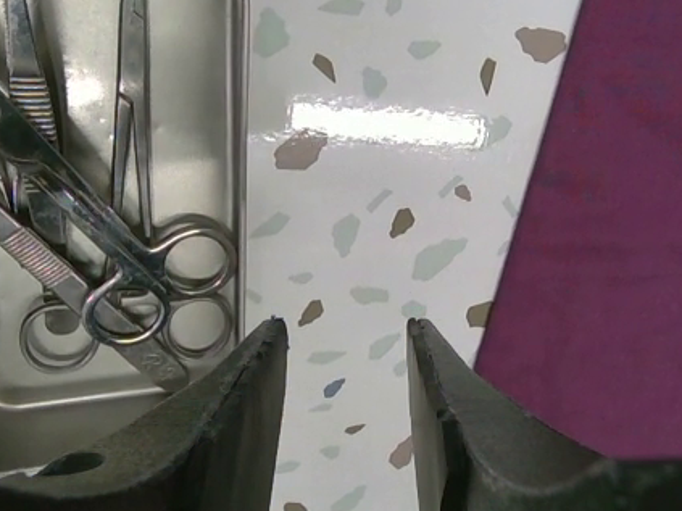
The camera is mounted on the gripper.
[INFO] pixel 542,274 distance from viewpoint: 260 mm
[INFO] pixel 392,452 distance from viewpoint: 295 mm
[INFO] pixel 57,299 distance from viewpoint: 208 mm
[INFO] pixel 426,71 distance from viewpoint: 203 mm
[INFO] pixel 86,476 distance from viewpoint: 67 mm
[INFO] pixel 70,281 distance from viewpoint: 199 mm
